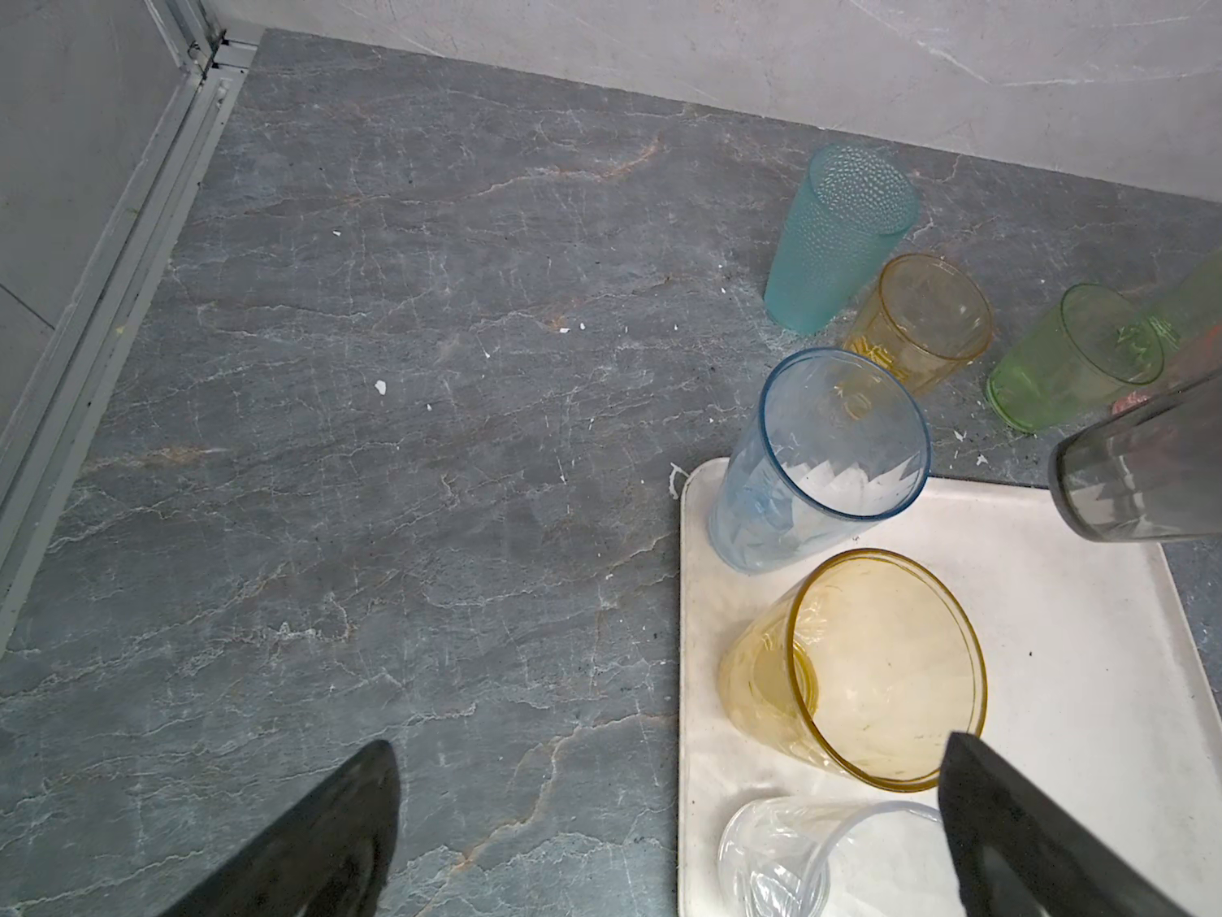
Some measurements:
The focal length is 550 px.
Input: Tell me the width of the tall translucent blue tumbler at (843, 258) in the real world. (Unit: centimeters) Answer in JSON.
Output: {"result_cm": 7.1}
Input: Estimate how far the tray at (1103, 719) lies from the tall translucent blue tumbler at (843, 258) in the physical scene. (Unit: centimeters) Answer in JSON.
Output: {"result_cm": 34.2}
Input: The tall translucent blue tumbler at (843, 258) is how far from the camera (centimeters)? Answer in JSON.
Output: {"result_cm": 36.9}
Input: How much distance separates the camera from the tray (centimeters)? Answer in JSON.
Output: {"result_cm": 37.0}
